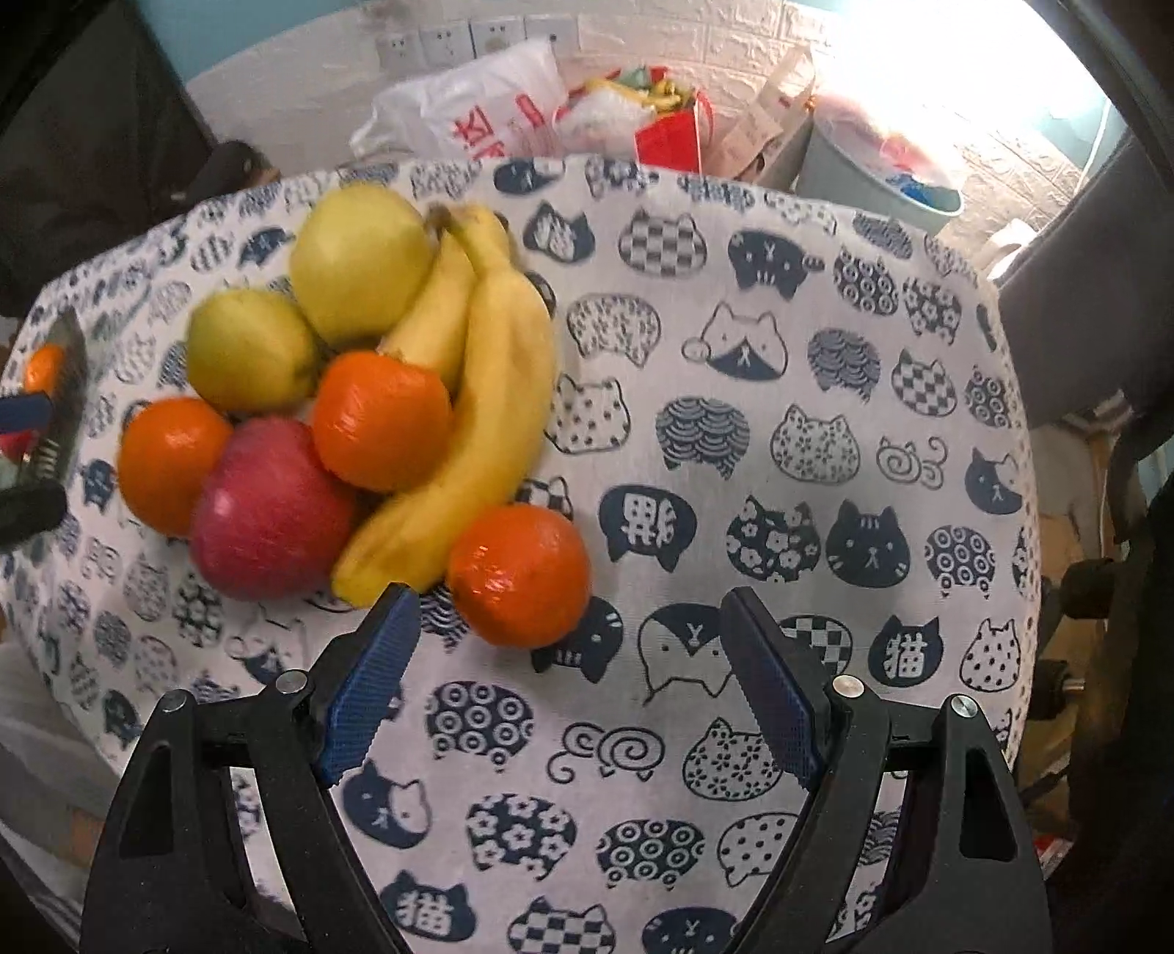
What distance is the cloth at column 807, row 440 from the camera at?

0.179 m.

0.1 m of clearance, enough for the small orange at column 519, row 574? (Y/N)

Y.

Estimate the distance from the camera to the small orange at column 519, row 574.

0.133 m.

